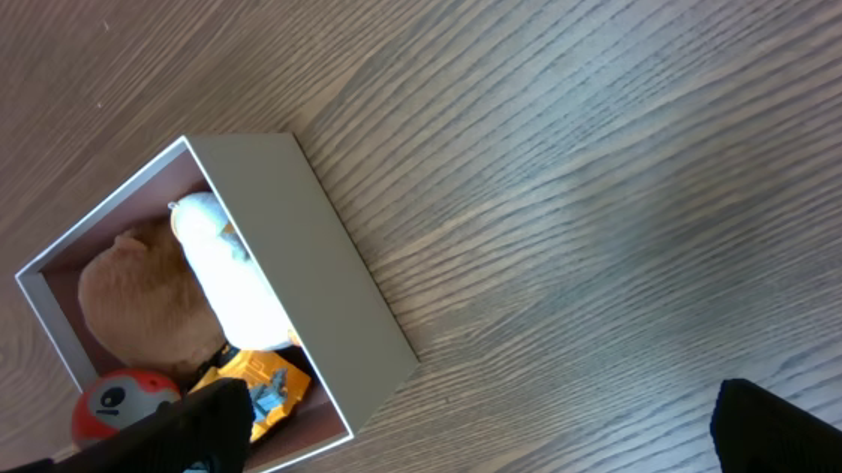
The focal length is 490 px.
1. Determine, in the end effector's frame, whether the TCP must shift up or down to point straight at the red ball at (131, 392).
down
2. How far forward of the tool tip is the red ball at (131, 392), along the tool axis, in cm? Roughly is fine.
approx. 17cm
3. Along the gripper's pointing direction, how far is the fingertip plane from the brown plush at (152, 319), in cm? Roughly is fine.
approx. 19cm
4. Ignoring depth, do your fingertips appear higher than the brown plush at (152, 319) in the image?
no
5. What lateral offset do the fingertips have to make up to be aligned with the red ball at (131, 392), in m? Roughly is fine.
left: 0.23m
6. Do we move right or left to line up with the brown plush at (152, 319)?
left
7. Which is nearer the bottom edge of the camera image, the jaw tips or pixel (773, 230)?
the jaw tips
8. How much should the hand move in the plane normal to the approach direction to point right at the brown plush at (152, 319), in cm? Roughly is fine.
left: 22cm / down: 12cm
